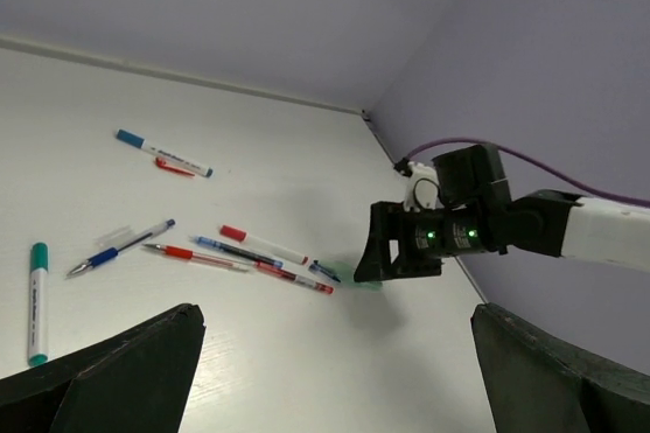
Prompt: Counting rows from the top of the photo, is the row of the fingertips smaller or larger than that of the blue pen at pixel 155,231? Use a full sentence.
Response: The row number is larger for the fingertips.

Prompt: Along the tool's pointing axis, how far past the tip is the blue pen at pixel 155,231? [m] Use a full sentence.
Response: Moving straight along its axis, the tool tip reaches the level of the blue pen at pixel 155,231 after 0.269m.

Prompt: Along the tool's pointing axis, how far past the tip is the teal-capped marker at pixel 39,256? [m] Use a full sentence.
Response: Moving straight along its axis, the tool tip reaches the level of the teal-capped marker at pixel 39,256 after 0.187m.

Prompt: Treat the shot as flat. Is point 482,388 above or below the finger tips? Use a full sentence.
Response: Point 482,388 appears below the finger tips in the shot.

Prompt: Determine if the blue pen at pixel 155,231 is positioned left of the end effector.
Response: Yep.

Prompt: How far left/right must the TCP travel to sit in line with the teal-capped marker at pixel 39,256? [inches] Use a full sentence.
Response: In the left-right direction, the teal-capped marker at pixel 39,256 is displaced from the claw by 11.2in to the left.

